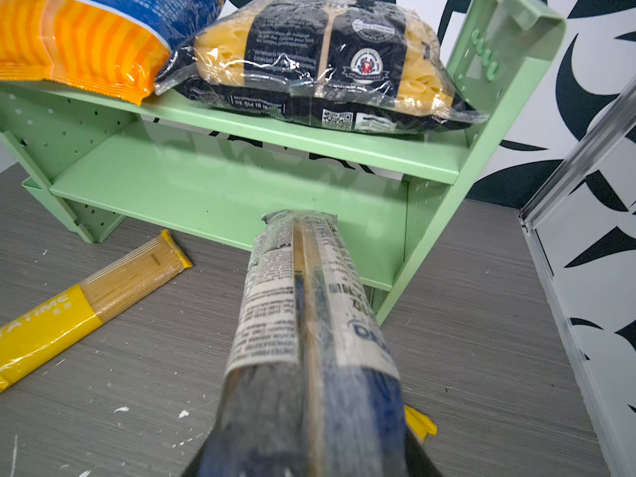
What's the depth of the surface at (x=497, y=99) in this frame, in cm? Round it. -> approx. 17 cm
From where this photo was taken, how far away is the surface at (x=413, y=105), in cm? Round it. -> approx. 18 cm
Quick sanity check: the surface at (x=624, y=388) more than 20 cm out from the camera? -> yes
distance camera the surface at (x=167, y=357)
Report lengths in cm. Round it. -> approx. 36 cm
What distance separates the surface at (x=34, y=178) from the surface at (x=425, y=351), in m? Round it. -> approx. 0.59 m
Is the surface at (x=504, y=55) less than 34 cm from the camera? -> yes
